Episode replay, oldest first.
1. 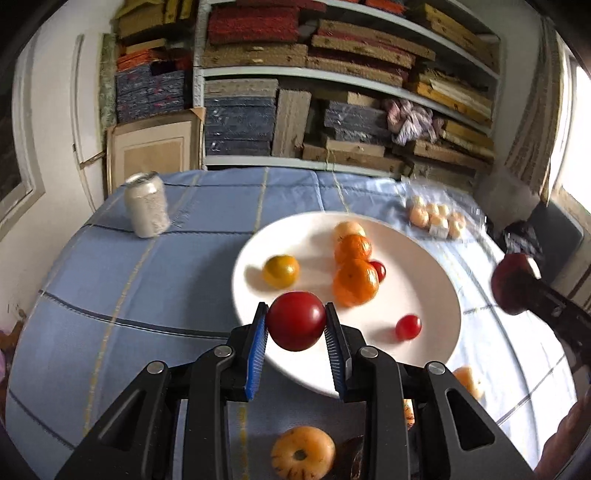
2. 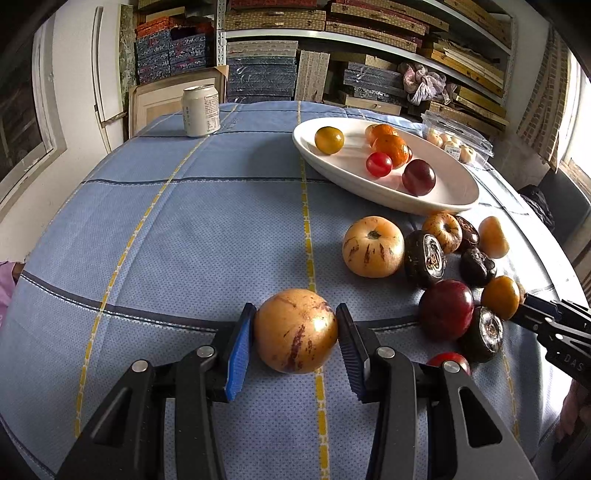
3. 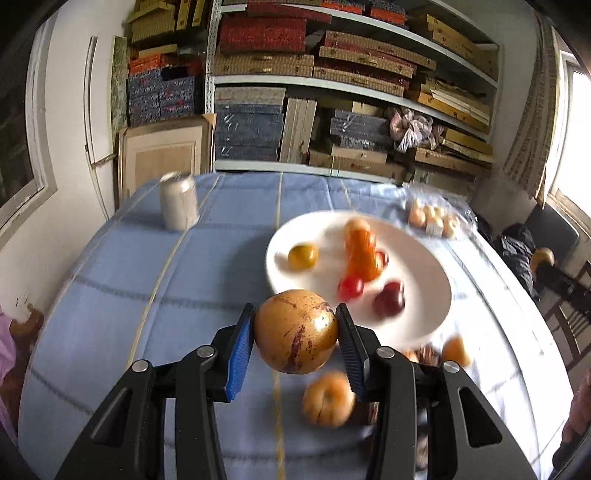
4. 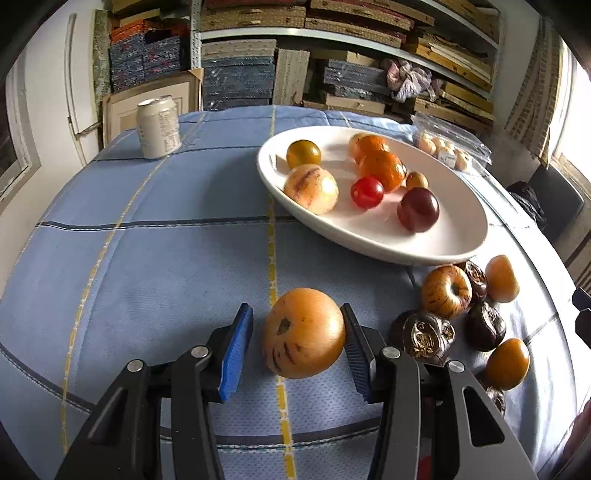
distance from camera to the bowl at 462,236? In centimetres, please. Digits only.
18.3
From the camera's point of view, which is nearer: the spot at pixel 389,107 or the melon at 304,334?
melon at 304,334
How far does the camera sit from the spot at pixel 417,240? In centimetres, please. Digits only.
18.4
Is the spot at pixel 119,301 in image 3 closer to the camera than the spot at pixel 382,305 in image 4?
No.
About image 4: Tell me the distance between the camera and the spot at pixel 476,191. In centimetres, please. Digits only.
30.2
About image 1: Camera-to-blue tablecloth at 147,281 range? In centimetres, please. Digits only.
23.4
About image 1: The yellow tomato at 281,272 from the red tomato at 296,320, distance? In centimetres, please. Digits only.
12.2
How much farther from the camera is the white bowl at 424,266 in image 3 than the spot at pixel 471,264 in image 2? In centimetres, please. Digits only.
15.9
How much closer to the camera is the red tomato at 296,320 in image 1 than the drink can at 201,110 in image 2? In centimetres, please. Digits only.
18.6
